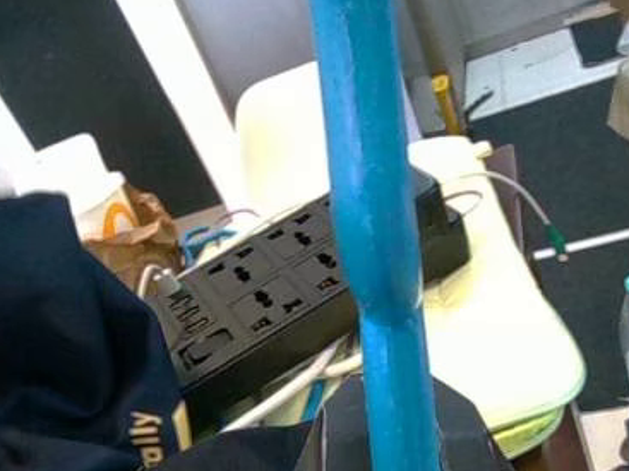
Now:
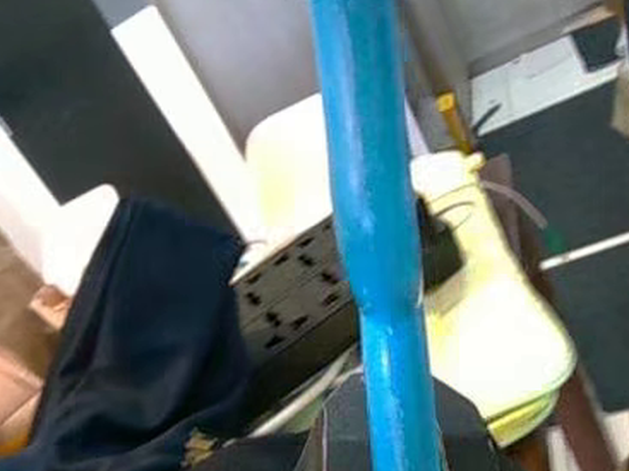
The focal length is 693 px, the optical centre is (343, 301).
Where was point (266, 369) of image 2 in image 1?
[252, 352]
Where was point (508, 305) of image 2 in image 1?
[512, 306]
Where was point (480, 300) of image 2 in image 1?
[486, 296]
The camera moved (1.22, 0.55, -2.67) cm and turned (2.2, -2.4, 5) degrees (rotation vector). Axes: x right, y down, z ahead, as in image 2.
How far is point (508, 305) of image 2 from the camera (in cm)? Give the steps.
Match in image 1: (512, 306)
Lens distortion: small
Corrected for the turn = (512, 306) rotated by (-2.2, 2.4, -5) degrees = (544, 317)
Shift in x = 544 − 508 = 36 px
Pixels from centre = 544 − 343 = 201 px
Depth = (focal length × move right − pixels from centre × move ahead) ÷ shift = (693 × 1.22 − 201 × (-2.67)) ÷ 36 = (845.46 − (-536.67)) ÷ 36 = 1382.13 ÷ 36 = 38.4 cm
